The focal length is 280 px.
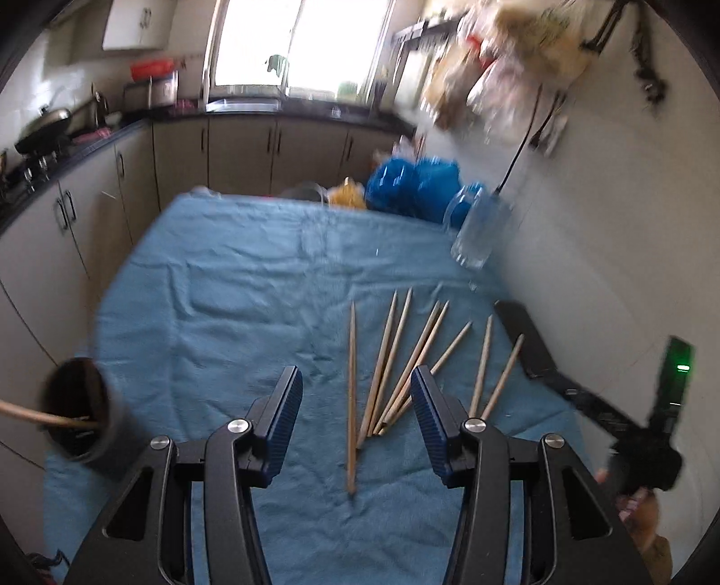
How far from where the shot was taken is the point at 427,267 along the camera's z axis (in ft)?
1.594

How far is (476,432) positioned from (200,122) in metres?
1.592

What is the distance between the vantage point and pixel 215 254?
0.381 meters

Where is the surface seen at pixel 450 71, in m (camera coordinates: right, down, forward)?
(0.329, -0.807, 0.680)

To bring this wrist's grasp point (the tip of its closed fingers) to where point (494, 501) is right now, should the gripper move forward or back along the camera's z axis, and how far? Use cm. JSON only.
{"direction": "back", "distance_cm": 8.5}

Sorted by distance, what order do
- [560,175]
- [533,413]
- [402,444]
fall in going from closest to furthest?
[402,444], [533,413], [560,175]

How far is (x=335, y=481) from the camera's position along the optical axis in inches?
8.33

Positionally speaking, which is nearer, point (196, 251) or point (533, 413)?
point (533, 413)

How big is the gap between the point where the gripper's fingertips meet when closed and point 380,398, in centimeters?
17.1

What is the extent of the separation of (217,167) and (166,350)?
1.370 metres

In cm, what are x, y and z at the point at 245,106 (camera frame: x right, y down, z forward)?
(-59.8, -103.6, 111.6)

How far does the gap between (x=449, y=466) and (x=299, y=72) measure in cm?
210.8

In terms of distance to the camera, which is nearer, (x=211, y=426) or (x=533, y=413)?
(x=211, y=426)

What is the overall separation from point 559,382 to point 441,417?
210 millimetres

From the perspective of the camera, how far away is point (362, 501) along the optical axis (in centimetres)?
20.2

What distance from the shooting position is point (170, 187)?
124.6 cm

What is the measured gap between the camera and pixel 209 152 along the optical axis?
116.3 centimetres

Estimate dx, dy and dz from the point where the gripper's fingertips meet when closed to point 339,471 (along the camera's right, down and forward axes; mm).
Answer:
(-16, 122, 89)

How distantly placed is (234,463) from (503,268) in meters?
0.769

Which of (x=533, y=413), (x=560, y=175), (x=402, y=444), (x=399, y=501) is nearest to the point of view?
(x=399, y=501)

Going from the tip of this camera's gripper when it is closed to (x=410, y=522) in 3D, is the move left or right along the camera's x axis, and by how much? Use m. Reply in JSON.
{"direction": "right", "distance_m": 0.050}

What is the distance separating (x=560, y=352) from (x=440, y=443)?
583 millimetres

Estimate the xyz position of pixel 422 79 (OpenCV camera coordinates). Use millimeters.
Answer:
(344, -1169, 1085)

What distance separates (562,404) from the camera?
1.071 feet

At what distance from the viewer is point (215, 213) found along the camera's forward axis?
457 millimetres

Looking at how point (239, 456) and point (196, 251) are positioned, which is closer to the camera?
point (239, 456)

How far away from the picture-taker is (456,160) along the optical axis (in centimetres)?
89.1
